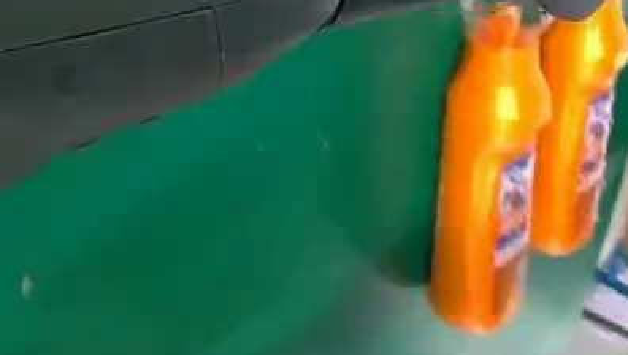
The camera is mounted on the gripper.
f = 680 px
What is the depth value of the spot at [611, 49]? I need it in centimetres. around 48.5 cm
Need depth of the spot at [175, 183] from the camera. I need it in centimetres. around 35.1 cm
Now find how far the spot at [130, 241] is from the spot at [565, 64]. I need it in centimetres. around 32.8 cm
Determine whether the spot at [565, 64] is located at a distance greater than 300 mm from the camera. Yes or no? yes
